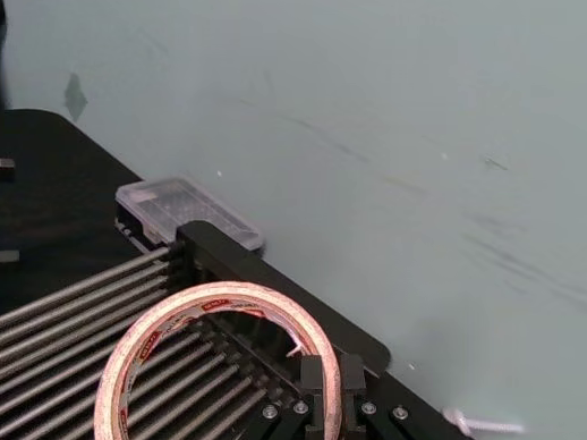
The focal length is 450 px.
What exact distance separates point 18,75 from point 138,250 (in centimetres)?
56.4

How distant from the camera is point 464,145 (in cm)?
32.5

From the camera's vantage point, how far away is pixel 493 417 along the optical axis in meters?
0.366

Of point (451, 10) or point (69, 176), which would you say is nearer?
point (451, 10)

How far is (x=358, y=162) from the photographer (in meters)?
0.393

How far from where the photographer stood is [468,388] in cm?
37.5

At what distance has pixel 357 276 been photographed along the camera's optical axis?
0.428 m

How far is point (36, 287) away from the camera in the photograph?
43.0cm

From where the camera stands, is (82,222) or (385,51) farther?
(82,222)

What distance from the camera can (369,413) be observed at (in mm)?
147

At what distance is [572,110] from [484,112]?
56mm

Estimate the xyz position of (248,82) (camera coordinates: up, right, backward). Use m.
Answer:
(0.140, -0.045, -0.458)

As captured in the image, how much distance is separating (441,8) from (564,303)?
0.226 metres

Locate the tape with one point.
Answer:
[223,296]

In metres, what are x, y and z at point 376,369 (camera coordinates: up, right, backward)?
(-0.103, 0.058, -0.304)

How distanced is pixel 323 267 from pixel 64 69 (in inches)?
21.99

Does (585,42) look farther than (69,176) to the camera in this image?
No

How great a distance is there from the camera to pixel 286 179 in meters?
0.460
